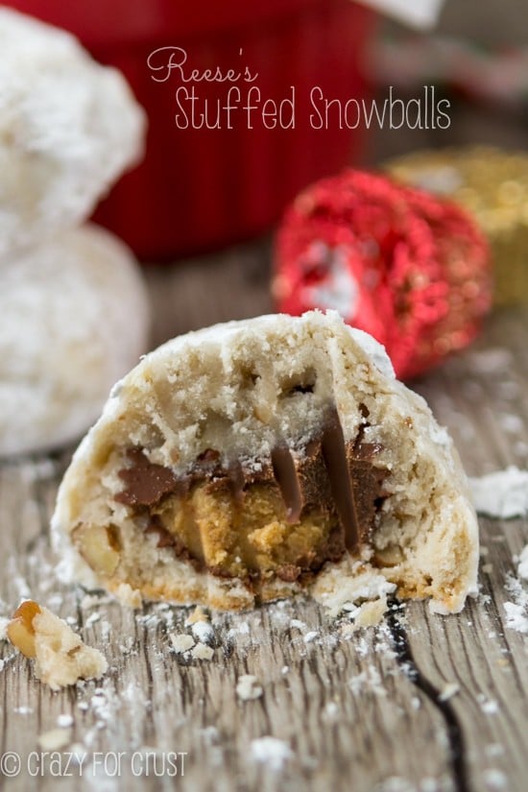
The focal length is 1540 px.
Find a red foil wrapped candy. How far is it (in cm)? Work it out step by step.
Pixel: (385, 266)
Opposite edges: (285, 214), (483, 314)
Size in the image = √((483 − 285)² + (314 − 214)²) = 222 px
Actual size ≈ 2.9 cm
Distance = focal length × actual size / size in the image = 1540 × 2.9 / 222 = 20.1 cm
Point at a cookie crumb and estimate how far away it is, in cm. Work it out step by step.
Pixel: (54, 647)
Opposite edges: (14, 614), (99, 678)
Size in the image = √((99 − 14)² + (678 − 614)²) = 106 px
Actual size ≈ 1.1 cm
Distance = focal length × actual size / size in the image = 1540 × 1.1 / 106 = 16.0 cm
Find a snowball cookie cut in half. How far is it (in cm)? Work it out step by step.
Pixel: (269, 476)
Opposite edges: (67, 470), (465, 482)
Size in the image = √((465 − 67)² + (482 − 470)²) = 398 px
Actual size ≈ 4.2 cm
Distance = focal length × actual size / size in the image = 1540 × 4.2 / 398 = 16.3 cm
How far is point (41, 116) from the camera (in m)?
0.183
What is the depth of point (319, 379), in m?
0.159
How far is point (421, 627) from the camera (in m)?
0.158
